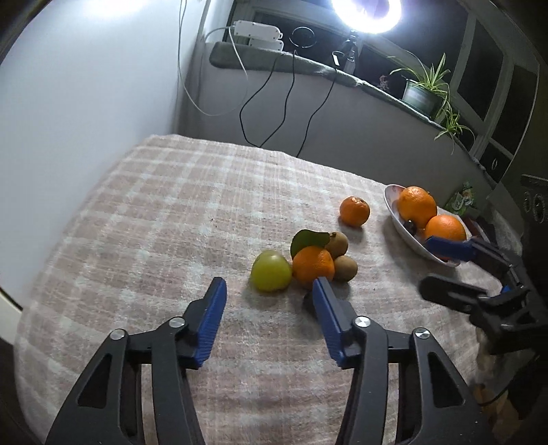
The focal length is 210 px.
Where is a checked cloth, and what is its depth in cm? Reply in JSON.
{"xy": [171, 222], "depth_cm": 19.0}
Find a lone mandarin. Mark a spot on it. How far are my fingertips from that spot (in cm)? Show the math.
Where the fingertips would meet: at (269, 282), depth ≈ 13.1 cm
Lone mandarin: at (354, 212), depth ≈ 24.0 cm
Ahead = object depth - fingertip depth = 24.0 - 13.1 = 10.9 cm
Right of the fingertips ≈ 10.3 cm
Down from the fingertips ≈ -5.3 cm
Distance = √(ahead² + right² + down²) = √(10.9² + 10.3² + (-5.3)²) = 15.9 cm
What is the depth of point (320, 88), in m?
0.481
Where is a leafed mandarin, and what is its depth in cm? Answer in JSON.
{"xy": [313, 265], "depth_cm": 16.2}
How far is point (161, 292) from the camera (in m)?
0.139
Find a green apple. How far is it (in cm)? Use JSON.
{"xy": [270, 275], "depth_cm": 15.6}
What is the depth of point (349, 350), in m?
0.066
